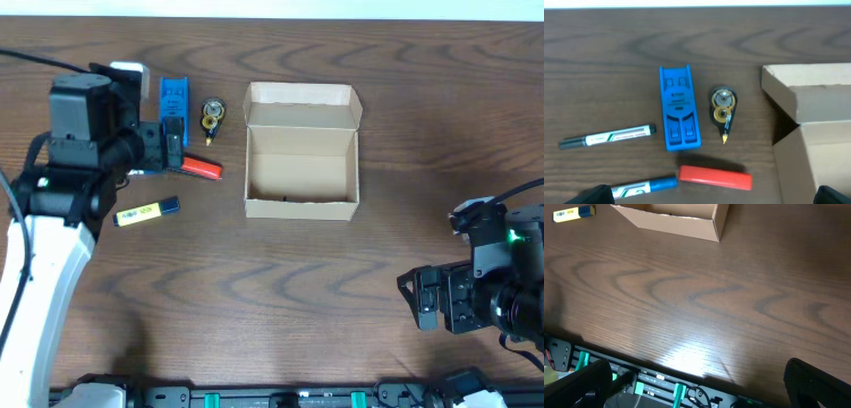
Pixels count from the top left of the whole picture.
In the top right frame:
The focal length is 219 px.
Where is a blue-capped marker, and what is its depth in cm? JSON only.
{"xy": [644, 189], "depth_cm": 30.4}
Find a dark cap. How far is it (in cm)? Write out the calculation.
Position in the image: (573, 143)
Opposite edges: (559, 145), (584, 141)
Size in the image = √((584 - 559)² + (145 - 141)²) = 25 px
Physical size ≈ 3.5 cm
Distance from the camera = focal length · physical size / size in the image = 219 · 3.5 / 25 = 30.7 cm
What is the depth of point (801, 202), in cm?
27.4
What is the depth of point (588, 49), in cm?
38.9
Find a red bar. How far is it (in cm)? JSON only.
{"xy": [715, 177], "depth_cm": 29.5}
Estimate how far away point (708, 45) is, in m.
0.42
